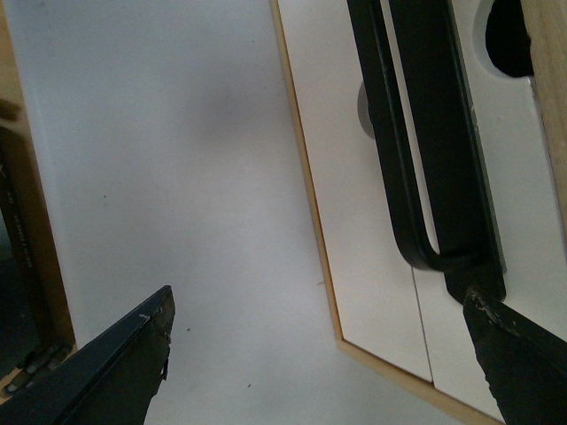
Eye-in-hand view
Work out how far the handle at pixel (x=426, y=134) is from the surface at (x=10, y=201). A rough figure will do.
Approximately 920 millimeters.
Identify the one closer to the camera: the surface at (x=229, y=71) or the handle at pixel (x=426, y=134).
The handle at pixel (x=426, y=134).
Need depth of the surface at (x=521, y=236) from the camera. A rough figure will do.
Approximately 133 millimeters.
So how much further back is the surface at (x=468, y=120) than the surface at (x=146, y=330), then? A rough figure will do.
Approximately 57 millimeters.
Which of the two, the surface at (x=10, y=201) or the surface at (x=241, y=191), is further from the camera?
The surface at (x=10, y=201).
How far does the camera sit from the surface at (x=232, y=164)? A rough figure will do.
Approximately 282 millimeters.
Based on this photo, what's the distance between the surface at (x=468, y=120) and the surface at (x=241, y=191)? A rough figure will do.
Approximately 178 millimeters.
